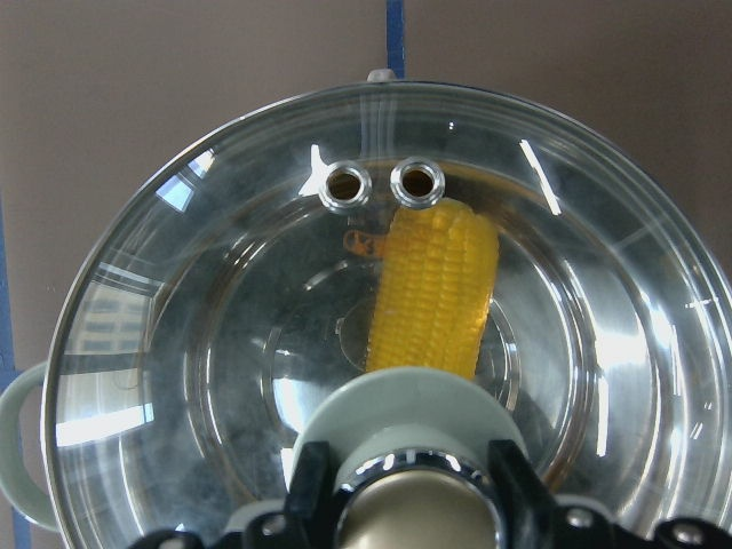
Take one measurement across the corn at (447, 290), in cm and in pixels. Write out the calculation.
Actual size ≈ 4.9 cm
Opposite edges: (380, 280), (491, 297)
Apparent size = √((491 − 380)² + (297 − 280)²) = 112 px
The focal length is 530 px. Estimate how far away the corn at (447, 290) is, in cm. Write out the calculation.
Depth = focal length × actual size / apparent size = 530 × 4.9 / 112 = 23.2 cm
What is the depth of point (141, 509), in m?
0.204
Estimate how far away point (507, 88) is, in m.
0.306
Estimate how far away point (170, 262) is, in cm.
21.2
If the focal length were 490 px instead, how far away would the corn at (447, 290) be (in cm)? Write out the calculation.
Depth = focal length × actual size / apparent size = 490 × 4.9 / 112 = 21.4 cm
